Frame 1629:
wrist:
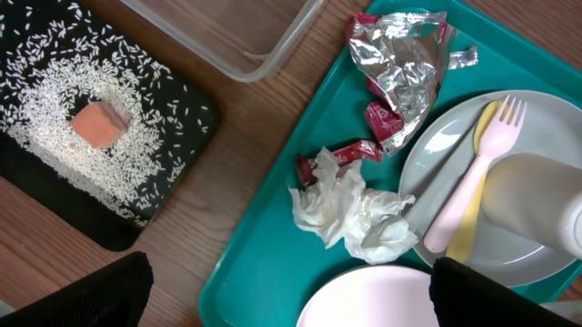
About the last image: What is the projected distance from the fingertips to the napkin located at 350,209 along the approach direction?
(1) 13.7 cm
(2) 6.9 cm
1
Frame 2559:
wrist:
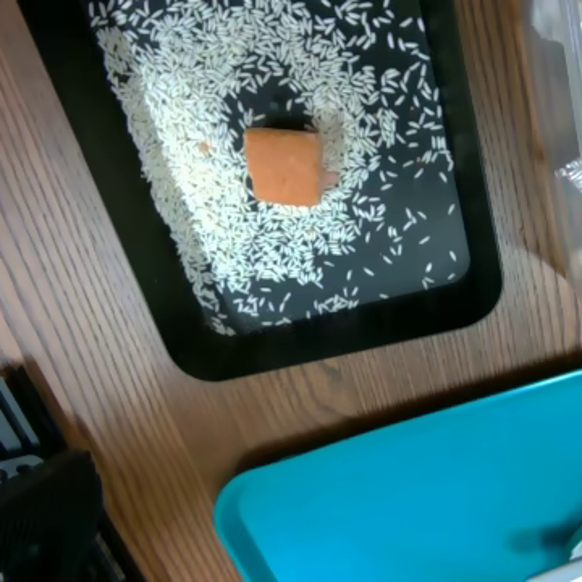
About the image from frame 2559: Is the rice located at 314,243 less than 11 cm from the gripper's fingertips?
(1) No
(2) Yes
1
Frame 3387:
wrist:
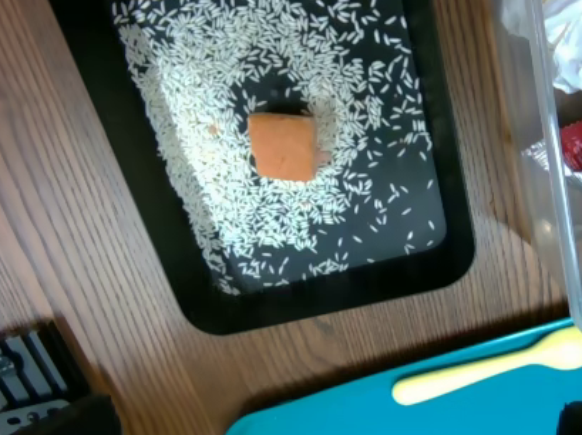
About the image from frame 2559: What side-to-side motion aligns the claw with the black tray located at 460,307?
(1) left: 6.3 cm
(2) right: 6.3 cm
2
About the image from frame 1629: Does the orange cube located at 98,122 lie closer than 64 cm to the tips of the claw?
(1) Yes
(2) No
1
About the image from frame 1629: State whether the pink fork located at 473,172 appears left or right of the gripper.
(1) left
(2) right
2
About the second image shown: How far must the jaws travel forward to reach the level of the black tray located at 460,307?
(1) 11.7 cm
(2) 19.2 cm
2
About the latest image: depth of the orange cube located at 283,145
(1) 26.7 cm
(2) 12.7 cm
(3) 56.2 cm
1
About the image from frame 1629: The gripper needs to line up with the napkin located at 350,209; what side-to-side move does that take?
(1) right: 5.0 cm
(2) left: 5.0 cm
1
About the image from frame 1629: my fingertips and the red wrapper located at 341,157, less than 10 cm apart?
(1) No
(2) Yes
1
